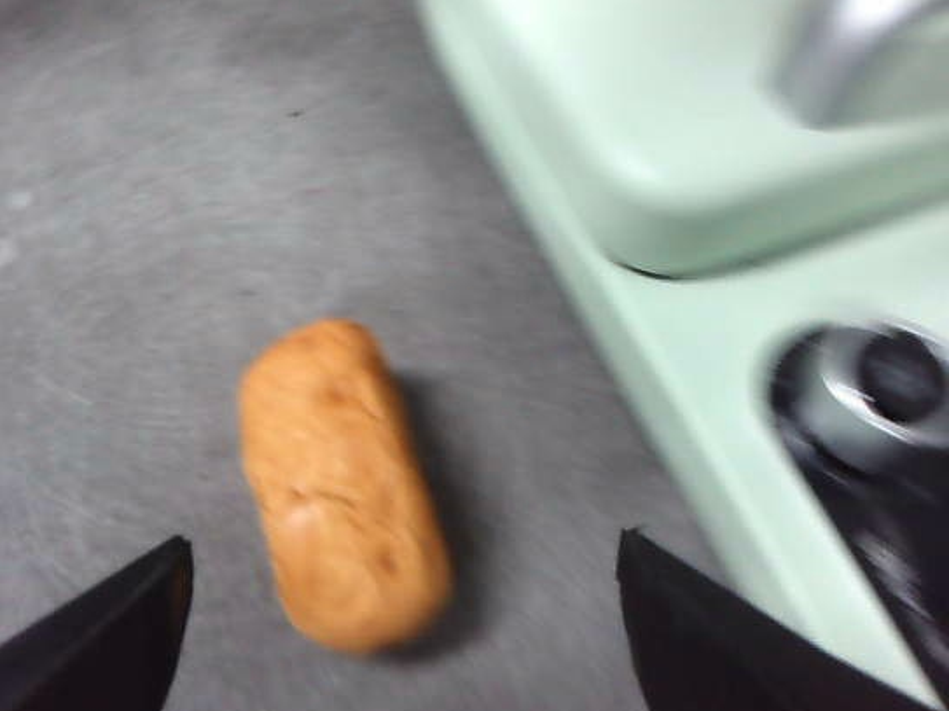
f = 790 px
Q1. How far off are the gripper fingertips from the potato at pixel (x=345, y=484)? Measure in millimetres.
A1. Roughly 86 millimetres.

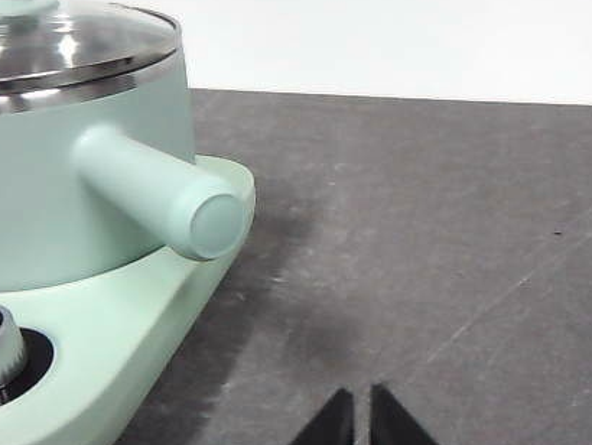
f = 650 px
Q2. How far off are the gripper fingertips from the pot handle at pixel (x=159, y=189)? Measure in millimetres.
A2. Roughly 140 millimetres.

